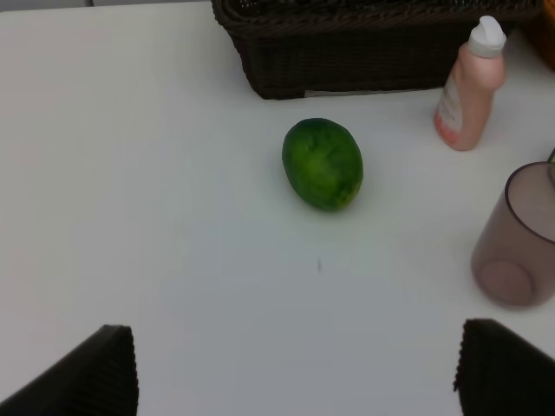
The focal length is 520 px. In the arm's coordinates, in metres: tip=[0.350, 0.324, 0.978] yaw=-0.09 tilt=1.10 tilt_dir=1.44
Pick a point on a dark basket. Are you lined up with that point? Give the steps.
Dark basket: pixel (373, 44)
Where the gripper would land if lowered straight down: below the picture
Offset right in the picture ≈ 0.094 m
Offset up in the picture ≈ 0.366 m
Picture right, in the arm's axes = (cos(yaw), sin(yaw)) = (cos(-0.09), sin(-0.09)) = (0.996, -0.090)
Picture up, in the arm's axes = (-sin(yaw), cos(yaw)) = (0.090, 0.996)
Move = offset right * picture right + offset up * picture up = 0.094 * (0.996, -0.090) + 0.366 * (0.090, 0.996) = (0.127, 0.356) m
Target = tip + move = (0.350, 0.324) + (0.127, 0.356) = (0.477, 0.680) m
Length of the move = sqrt(0.127^2 + 0.356^2) = 0.378 m
Lined up (within 0.02 m)? 0.378 >= 0.02, so no
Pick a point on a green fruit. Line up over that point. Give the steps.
Green fruit: pixel (323, 165)
Where the gripper would land if lowered straight down: below the picture
Offset right in the picture ≈ 0.046 m
Offset up in the picture ≈ 0.241 m
Picture right, in the arm's axes = (cos(yaw), sin(yaw)) = (cos(-0.09), sin(-0.09)) = (0.996, -0.090)
Picture up, in the arm's axes = (-sin(yaw), cos(yaw)) = (0.090, 0.996)
Move = offset right * picture right + offset up * picture up = 0.046 * (0.996, -0.090) + 0.241 * (0.090, 0.996) = (0.068, 0.236) m
Target = tip + move = (0.350, 0.324) + (0.068, 0.236) = (0.418, 0.560) m
Length of the move = sqrt(0.068^2 + 0.236^2) = 0.246 m
Lined up before moving (within 0.02 m)? 0.246 >= 0.02, so no
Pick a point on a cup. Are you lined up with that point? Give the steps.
Cup: pixel (520, 243)
Where the gripper would land if lowered straight down: below the picture
Offset right in the picture ≈ 0.161 m
Offset up in the picture ≈ 0.143 m
Picture right, in the arm's axes = (cos(yaw), sin(yaw)) = (cos(-0.09), sin(-0.09)) = (0.996, -0.090)
Picture up, in the arm's axes = (-sin(yaw), cos(yaw)) = (0.090, 0.996)
Move = offset right * picture right + offset up * picture up = 0.161 * (0.996, -0.090) + 0.143 * (0.090, 0.996) = (0.173, 0.128) m
Target = tip + move = (0.350, 0.324) + (0.173, 0.128) = (0.523, 0.452) m
Length of the move = sqrt(0.173^2 + 0.128^2) = 0.215 m
Lined up (within 0.02 m)? 0.215 >= 0.02, so no
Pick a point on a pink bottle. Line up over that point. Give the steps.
Pink bottle: pixel (468, 91)
Where the gripper would land if lowered straight down: below the picture
Offset right in the picture ≈ 0.166 m
Offset up in the picture ≈ 0.303 m
Picture right, in the arm's axes = (cos(yaw), sin(yaw)) = (cos(-0.09), sin(-0.09)) = (0.996, -0.090)
Picture up, in the arm's axes = (-sin(yaw), cos(yaw)) = (0.090, 0.996)
Move = offset right * picture right + offset up * picture up = 0.166 * (0.996, -0.090) + 0.303 * (0.090, 0.996) = (0.193, 0.287) m
Target = tip + move = (0.350, 0.324) + (0.193, 0.287) = (0.543, 0.611) m
Length of the move = sqrt(0.193^2 + 0.287^2) = 0.346 m
Lined up before moving (within 0.02 m)? 0.346 >= 0.02, so no
